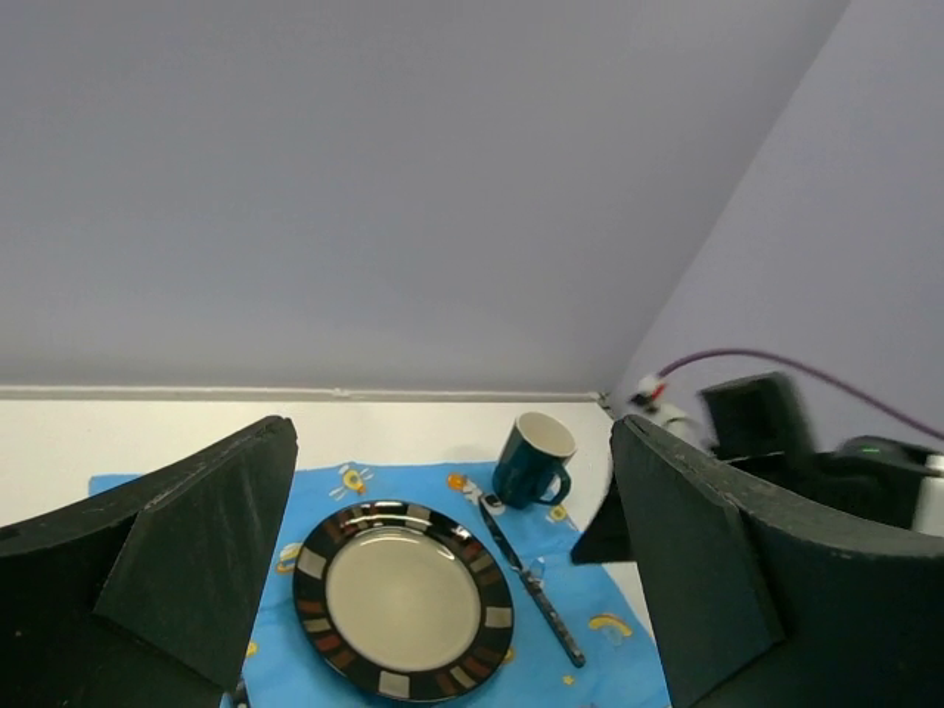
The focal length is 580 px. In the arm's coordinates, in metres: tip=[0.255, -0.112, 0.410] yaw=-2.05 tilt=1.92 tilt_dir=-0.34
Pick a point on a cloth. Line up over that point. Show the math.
Cloth: pixel (286, 677)
Spot straight below the gripper: below the picture
Error right in the picture ≈ -0.007 m
Error up in the picture ≈ 0.162 m
Picture right, in the arm's axes = (cos(yaw), sin(yaw)) = (cos(-2.05), sin(-2.05)) = (-0.461, -0.887)
Picture up, in the arm's axes = (-sin(yaw), cos(yaw)) = (0.887, -0.461)
Move = error right * picture right + error up * picture up = -0.007 * (-0.461, -0.887) + 0.162 * (0.887, -0.461) = (0.147, -0.068) m
Target = tip + move = (0.255, -0.112) + (0.147, -0.068) = (0.402, -0.180) m
Length of the move = sqrt(0.147^2 + (-0.068)^2) = 0.162 m
Already lined up (within 0.02 m)? 0.162 >= 0.02, so no
